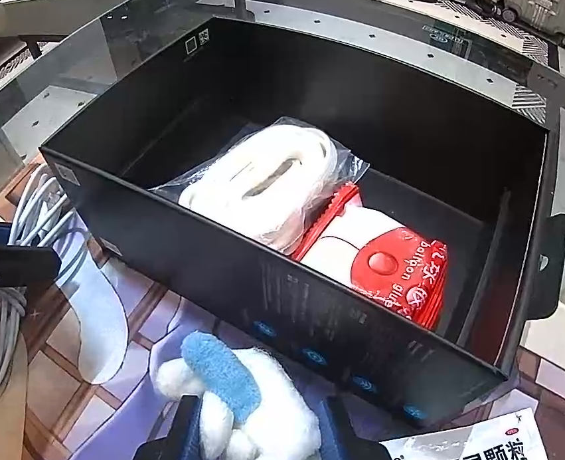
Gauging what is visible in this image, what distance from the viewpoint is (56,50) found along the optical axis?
0.370m

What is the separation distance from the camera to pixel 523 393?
0.151 metres

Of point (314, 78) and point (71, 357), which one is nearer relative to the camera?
point (71, 357)

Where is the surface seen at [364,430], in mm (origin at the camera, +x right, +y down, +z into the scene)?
(34, 78, 145)

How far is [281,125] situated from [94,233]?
0.112 meters

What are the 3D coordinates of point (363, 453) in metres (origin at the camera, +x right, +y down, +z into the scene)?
(0.020, 0.053, 0.086)

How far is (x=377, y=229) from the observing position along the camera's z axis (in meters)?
0.175

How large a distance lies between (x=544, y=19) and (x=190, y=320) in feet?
6.152

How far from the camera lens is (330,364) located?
0.468 ft

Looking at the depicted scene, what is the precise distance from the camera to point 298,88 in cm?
20.8

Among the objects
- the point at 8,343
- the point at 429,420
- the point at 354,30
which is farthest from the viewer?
the point at 354,30

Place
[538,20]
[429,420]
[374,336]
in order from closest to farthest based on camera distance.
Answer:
[374,336] → [429,420] → [538,20]

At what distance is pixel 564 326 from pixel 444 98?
0.416 ft

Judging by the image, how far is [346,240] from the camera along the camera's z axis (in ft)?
0.558

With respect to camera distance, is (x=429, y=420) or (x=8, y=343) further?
(x=8, y=343)

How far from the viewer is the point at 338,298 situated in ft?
0.342

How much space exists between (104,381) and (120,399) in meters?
0.012

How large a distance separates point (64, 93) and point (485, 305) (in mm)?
410

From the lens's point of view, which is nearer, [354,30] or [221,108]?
[221,108]

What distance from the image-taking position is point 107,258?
19.5 cm

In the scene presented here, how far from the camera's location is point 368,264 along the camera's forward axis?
0.536 ft

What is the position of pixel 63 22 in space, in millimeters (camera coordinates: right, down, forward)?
(-553, -579, 867)

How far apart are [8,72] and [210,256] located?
67.33 inches
